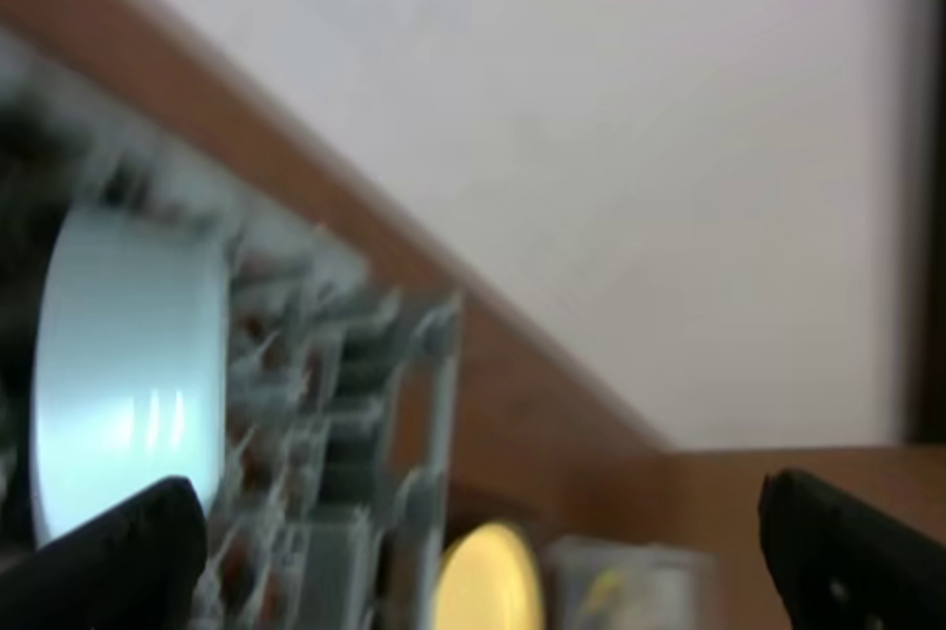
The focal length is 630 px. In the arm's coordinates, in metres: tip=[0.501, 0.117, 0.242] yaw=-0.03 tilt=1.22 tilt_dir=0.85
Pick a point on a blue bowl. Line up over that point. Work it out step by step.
Blue bowl: pixel (123, 388)
Going straight down, the gripper lands: left of the image
Offset right in the image ≈ 0.024 m
Offset up in the image ≈ 0.032 m
Image right, in the arm's axes = (cos(yaw), sin(yaw)) = (cos(-0.03), sin(-0.03)) = (1.000, -0.030)
Image up, in the arm's axes = (-sin(yaw), cos(yaw)) = (0.030, 1.000)
Move = offset right × image right + offset up × image up = 0.024 × (1.000, -0.030) + 0.032 × (0.030, 1.000) = (0.025, 0.031) m
Target = tip + move = (0.501, 0.117) + (0.025, 0.031) = (0.526, 0.148) m
Distance to move = √(0.025² + 0.031²) = 0.040 m
Lined up to begin with (within 0.02 m)? 0.040 ≥ 0.02, so no
